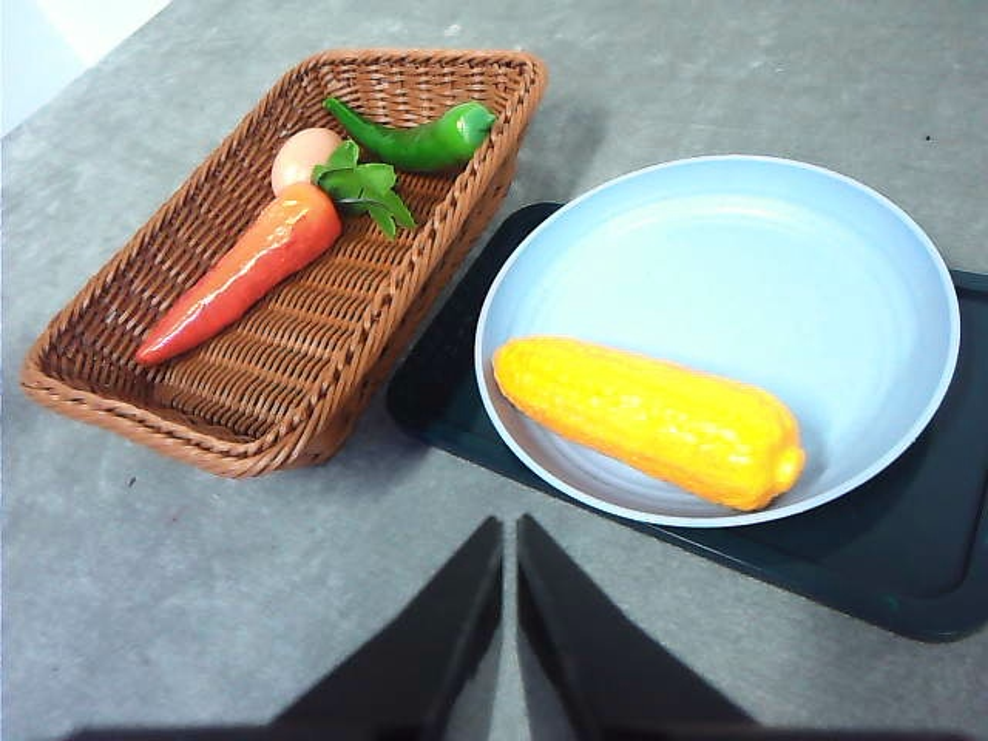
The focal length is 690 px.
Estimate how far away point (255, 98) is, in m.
0.595
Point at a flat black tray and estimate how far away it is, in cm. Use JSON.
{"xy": [911, 570], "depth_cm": 24.3}
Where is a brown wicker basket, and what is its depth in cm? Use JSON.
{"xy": [139, 380], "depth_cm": 38.4}
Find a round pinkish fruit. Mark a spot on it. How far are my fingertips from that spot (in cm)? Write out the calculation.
Where the fingertips would meet: pixel (511, 535), depth: about 12.3 cm
Round pinkish fruit: pixel (304, 155), depth: about 42.0 cm
Ahead = object depth - fingertip depth = 42.0 - 12.3 = 29.7 cm
Right of the fingertips: about -12.2 cm
Down from the fingertips: about -15.8 cm
Distance = sqrt(ahead^2 + right^2 + down^2) = sqrt(29.7^2 + (-12.2)^2 + (-15.8)^2) = 35.8 cm
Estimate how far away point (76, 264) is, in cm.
51.2
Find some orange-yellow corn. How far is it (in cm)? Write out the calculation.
Location: (649, 417)
Opposite edges: (493, 372), (802, 465)
Apparent size = sqrt((802 - 493)^2 + (465 - 372)^2) = 323 px
Real size: about 12.9 cm
Distance from the camera = focal length * real size / apparent size = 690 * 12.9 / 323 = 27.6 cm
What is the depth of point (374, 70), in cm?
44.9
